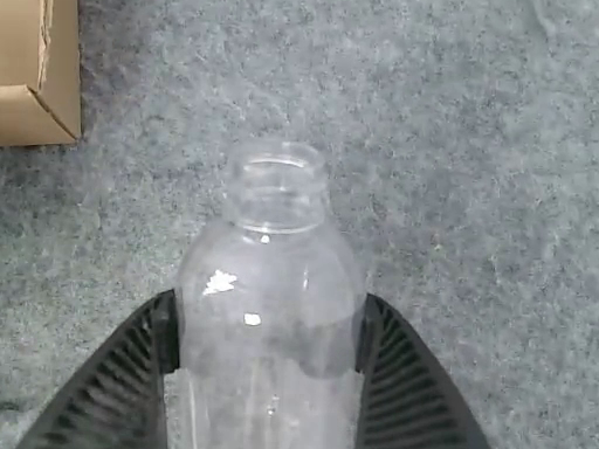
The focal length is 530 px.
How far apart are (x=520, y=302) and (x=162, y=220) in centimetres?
15.6

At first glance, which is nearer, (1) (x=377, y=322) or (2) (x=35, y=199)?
(1) (x=377, y=322)

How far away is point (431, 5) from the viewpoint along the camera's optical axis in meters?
0.247

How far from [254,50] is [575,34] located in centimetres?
14.8

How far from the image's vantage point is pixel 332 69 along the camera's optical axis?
0.238m

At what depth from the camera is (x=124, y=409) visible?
0.094 m

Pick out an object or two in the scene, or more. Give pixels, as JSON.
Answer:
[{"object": "clear bottle", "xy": [263, 261]}]

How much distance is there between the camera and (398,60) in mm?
241

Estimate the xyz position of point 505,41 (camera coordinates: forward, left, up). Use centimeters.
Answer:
(24.8, -9.4, 8.4)

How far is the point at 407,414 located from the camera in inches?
3.69

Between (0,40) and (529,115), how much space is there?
0.235 metres

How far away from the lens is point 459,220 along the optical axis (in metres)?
0.233

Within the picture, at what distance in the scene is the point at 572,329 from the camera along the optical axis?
232mm

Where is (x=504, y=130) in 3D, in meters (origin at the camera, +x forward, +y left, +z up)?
(0.242, -0.091, 0.042)

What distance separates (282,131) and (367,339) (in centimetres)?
12.9

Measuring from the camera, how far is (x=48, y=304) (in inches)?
8.40

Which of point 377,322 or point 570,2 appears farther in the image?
point 570,2
